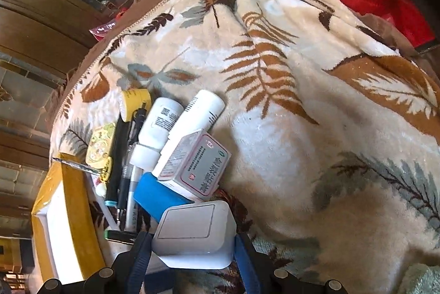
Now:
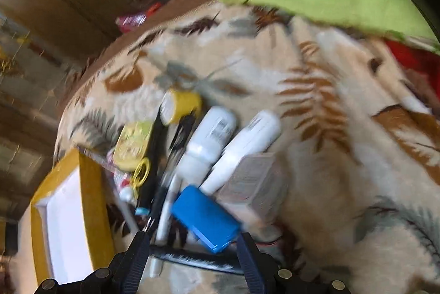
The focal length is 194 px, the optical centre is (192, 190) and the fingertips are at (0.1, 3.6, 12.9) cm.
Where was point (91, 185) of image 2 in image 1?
[74, 188]
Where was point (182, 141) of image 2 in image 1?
[136, 134]
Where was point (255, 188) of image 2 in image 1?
[181, 162]
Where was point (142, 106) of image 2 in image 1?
[110, 109]
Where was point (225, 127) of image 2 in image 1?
[169, 112]
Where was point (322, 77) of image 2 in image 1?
[262, 43]
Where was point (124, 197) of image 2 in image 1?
[100, 193]
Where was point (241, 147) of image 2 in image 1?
[181, 128]
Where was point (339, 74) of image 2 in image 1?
[287, 37]
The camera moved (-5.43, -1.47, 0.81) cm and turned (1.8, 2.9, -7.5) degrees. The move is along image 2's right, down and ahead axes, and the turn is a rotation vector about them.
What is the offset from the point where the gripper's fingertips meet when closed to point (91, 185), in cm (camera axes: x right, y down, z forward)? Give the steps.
Same point in image 1: (74, 188)
Lens distortion: too large to triangulate
Estimated depth ≈ 23.8 cm
Right of the camera ≈ -13.7 cm
Down from the camera ≈ -0.7 cm
From the fingertips = (right, down, depth) - fingertips = (-13.7, -0.7, 23.8) - (0.1, 3.6, 12.9) = (-13.8, -4.3, 10.9) cm
Between the fingers? no
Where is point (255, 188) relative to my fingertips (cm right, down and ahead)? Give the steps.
Same point in image 1: (181, 162)
Lens distortion: small
With the camera's turn undone = (181, 162) rotated by (-1.8, -2.9, 7.5) degrees = (175, 166)
Disparity in x = 175 - 255 = -80 px
Pixels from centre = 175 - 192 = -17 px
Depth = (focal length * move right - pixels from centre * move ahead) / disparity = (194 * (-5.43) - (-17) * 0.81) / (-80) = (-1053.42 - (-13.77)) / (-80) = -1039.65 / (-80) = 13.0 cm
Right of the camera ≈ 4.4 cm
Down from the camera ≈ -0.1 cm
From the fingertips = (right, down, depth) - fingertips = (4.4, -0.1, 13.0) - (0.1, 3.6, 12.9) = (4.3, -3.7, 0.1) cm
Between the fingers? no
